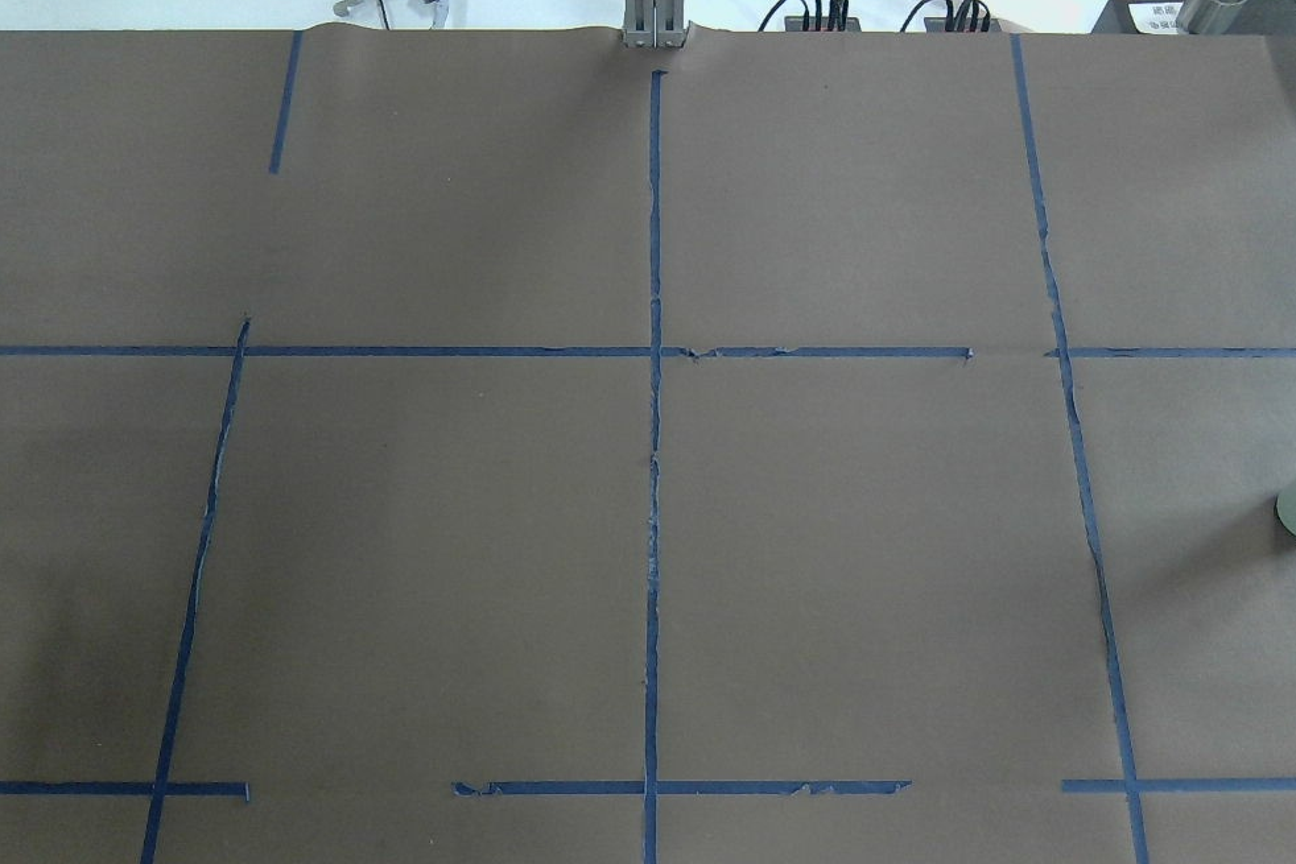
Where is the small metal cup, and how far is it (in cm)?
(1205, 11), 107.5 cm
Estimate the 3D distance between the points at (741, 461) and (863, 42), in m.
0.53
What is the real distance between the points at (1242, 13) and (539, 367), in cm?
93.8
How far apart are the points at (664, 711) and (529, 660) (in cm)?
12.4
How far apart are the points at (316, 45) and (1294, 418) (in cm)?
108.7
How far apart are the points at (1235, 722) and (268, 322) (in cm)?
95.8
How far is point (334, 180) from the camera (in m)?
0.96
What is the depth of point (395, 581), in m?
0.82
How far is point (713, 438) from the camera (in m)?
0.86
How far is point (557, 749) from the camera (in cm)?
76.6
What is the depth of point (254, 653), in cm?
79.2
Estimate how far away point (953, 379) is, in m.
0.89
